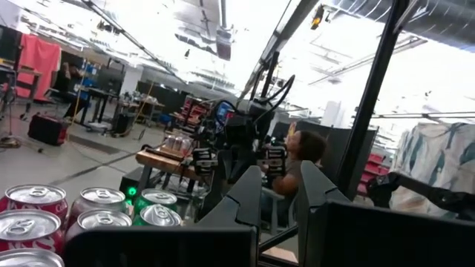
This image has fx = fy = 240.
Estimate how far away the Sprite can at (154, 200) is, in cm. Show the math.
Actual span ≈ 6.2 cm
Endpoints: (135, 202), (176, 198)
Span in the image = √((176 - 135)² + (202 - 198)²) = 41 px
Distance = focal length · actual span / span in the image = 240 · 6.2 / 41 = 36.3 cm
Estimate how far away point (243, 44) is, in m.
5.204
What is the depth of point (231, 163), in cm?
45.8
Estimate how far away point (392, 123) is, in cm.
468.0
